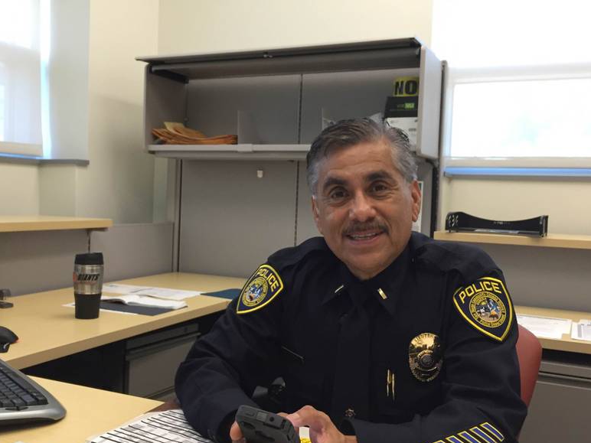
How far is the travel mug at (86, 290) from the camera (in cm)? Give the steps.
Opposite edges: (88, 252), (88, 319)
True size ≈ 21.2 cm
Size in the image = 319 - 252 = 67 px
Focal length ≈ 630 px
Depth = focal length × true size / size in the image = 630 × 21.2 / 67 = 199.3 cm
